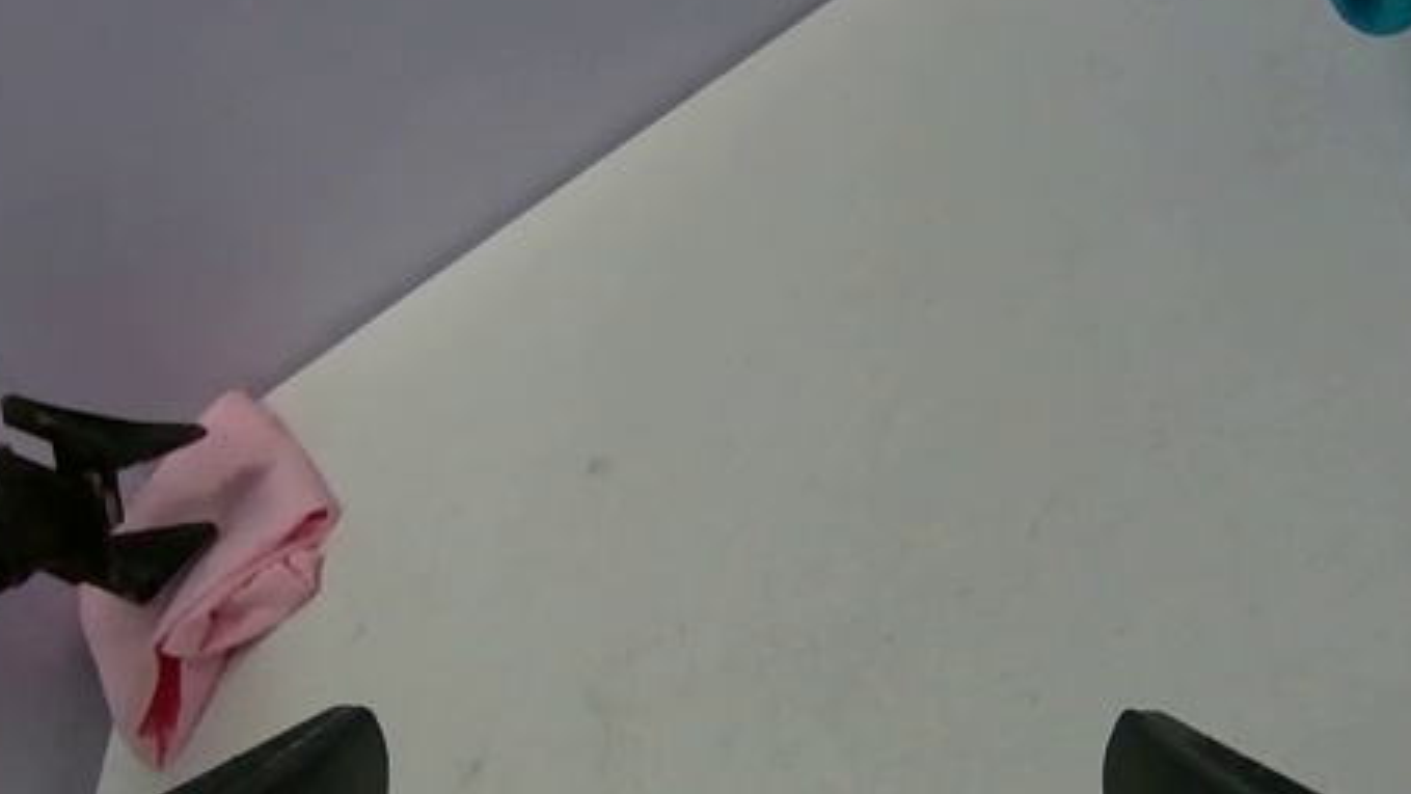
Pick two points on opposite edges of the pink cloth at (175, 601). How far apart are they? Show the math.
Physical size: about 21.4 cm
Opposite edges: (103, 686), (304, 452)
Size in the image = sqrt((304 - 103)^2 + (686 - 452)^2) = 308 px
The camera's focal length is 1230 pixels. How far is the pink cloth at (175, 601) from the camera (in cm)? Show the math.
Distance = focal length * physical size / size in the image = 1230 * 21.4 / 308 = 85.5 cm
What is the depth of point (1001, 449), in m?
0.495
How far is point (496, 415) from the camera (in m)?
0.746
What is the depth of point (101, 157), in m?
0.794
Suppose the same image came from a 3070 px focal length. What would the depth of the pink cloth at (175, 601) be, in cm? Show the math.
Distance = focal length * physical size / size in the image = 3070 * 21.4 / 308 = 213.3 cm
